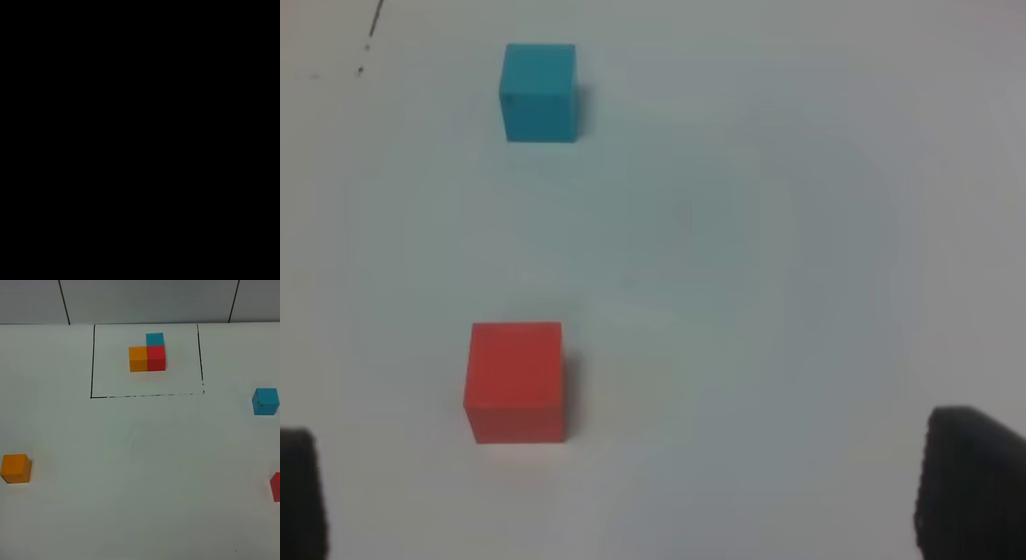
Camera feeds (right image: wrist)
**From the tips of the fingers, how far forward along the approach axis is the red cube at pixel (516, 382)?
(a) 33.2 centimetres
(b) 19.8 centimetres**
(b) 19.8 centimetres

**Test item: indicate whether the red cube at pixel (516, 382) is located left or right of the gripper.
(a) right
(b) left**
(b) left

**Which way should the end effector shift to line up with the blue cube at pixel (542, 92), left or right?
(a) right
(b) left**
(b) left

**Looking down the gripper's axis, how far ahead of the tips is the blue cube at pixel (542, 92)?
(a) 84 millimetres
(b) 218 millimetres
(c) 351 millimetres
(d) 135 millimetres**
(c) 351 millimetres

